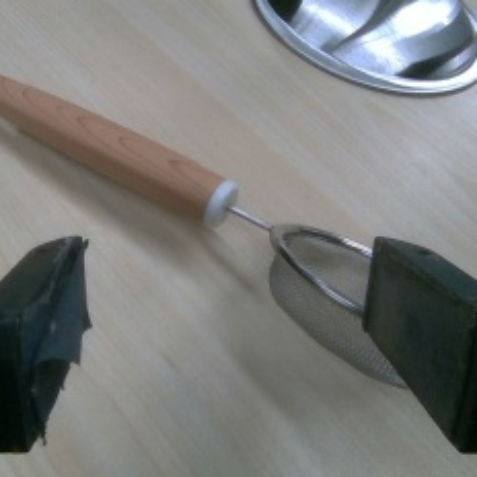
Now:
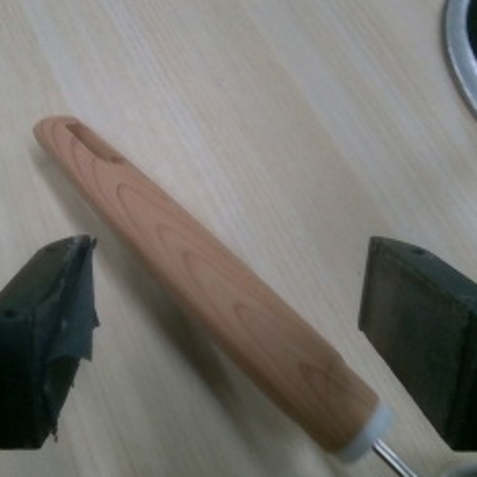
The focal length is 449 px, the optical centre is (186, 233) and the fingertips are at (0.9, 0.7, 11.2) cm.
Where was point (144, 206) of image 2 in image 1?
[46, 99]
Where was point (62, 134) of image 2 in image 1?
out of view
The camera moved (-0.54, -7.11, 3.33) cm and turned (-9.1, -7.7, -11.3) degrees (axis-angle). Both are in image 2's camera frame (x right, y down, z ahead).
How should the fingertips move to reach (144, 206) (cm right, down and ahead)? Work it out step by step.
In image 1: (46, 99)
Lens distortion: small
With the camera's turn undone = (46, 99) rotated by (9.1, 7.7, 11.3) degrees = (139, 2)
Shift in y = 2 − 206 = -204 px
Pixels from centre = 2 − 233 = -231 px
Depth = (focal length × move down − pixels from centre × move ahead) ÷ shift = (449 × (-7.11) − (-231) × 3.33) ÷ (-204) = (-3192.39 − (-769.23)) ÷ (-204) = -2423.16 ÷ (-204) = 11.9 cm
Right of the camera = (x − centre x) × depth ÷ focal length = (144 − 186) × 11.9 ÷ 449 = -1.1 cm
Down from the camera = (y − centre y) × depth ÷ focal length = (206 − 233) × 11.9 ÷ 449 = -0.7 cm
Offset = (right, down, depth) − fingertips = (-1.1, -0.7, 11.9) − (0.9, 0.7, 11.2) = (-2.0, -1.4, 0.7) cm
Would the fingertips close on that exact spot? maybe
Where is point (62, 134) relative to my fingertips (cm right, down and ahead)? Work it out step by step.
In image 1: out of view, so can't triangulate
Depth by eye ≈ 13.0 cm
Right of the camera = (x − centre x) × depth ÷ focal length = (62 − 186) × 13.0 ÷ 449 = -3.6 cm
Down from the camera = (y − centre y) × depth ÷ focal length = (134 − 233) × 13.0 ÷ 449 = -2.9 cm
Offset = (right, down, depth) − fingertips = (-3.6, -2.9, 13.0) − (0.9, 0.7, 11.2) = (-4.5, -3.6, 1.8) cm
Would the fingertips close on that exact spot? no
